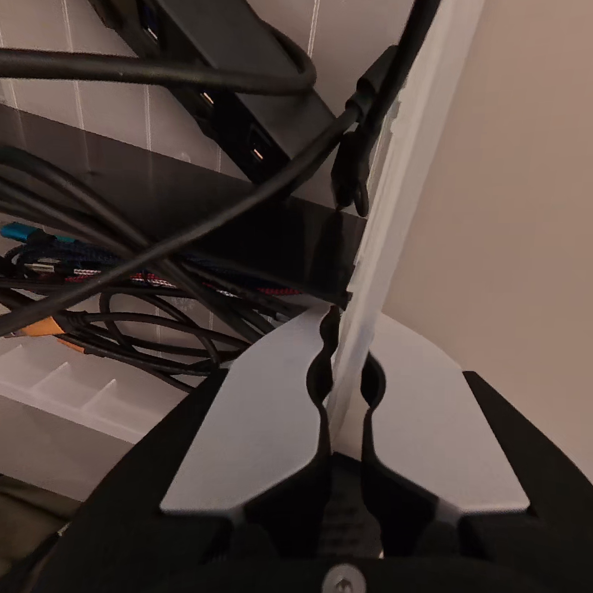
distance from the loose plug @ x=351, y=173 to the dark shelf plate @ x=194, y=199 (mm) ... 58
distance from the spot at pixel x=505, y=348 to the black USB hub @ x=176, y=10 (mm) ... 180
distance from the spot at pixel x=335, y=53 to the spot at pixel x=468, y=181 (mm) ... 70
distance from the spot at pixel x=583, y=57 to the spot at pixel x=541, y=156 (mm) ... 31
